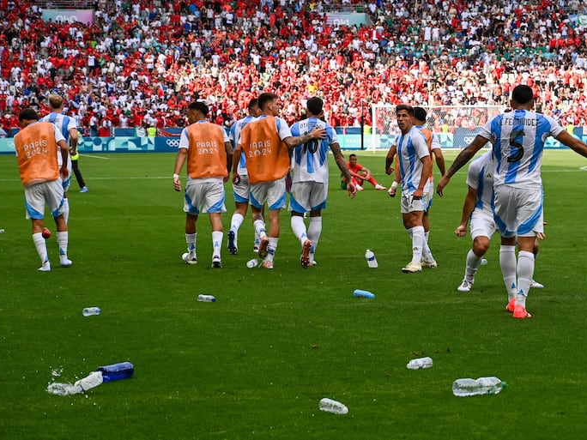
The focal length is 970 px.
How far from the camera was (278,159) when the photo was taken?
1213cm

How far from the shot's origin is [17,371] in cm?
685

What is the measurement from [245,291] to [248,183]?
11.5 feet

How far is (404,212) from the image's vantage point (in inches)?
472

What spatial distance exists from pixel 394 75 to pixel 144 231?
39737 millimetres

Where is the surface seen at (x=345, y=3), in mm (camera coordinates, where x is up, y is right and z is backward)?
(13670, 3269, -61273)

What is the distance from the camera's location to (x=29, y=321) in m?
8.71

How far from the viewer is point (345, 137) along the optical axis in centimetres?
4790

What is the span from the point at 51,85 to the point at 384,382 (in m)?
44.6

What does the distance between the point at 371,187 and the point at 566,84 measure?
32194mm

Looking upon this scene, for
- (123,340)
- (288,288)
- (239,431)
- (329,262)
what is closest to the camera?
(239,431)

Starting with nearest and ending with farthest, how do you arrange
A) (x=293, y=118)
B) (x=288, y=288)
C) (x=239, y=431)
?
(x=239, y=431), (x=288, y=288), (x=293, y=118)

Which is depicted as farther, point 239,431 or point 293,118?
point 293,118

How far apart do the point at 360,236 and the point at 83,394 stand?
9.60 metres

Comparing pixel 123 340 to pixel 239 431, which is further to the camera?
pixel 123 340

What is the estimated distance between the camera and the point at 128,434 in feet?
17.9

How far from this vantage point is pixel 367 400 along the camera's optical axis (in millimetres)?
6112

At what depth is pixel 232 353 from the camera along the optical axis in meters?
7.38

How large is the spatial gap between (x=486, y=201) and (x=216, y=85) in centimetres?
4246

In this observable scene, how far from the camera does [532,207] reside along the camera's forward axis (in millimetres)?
8635

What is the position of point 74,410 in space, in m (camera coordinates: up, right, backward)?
(-1.15, -1.33, -5.89)

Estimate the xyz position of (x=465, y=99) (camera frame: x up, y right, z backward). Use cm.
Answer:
(651, 932, -5269)

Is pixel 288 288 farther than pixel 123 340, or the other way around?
pixel 288 288
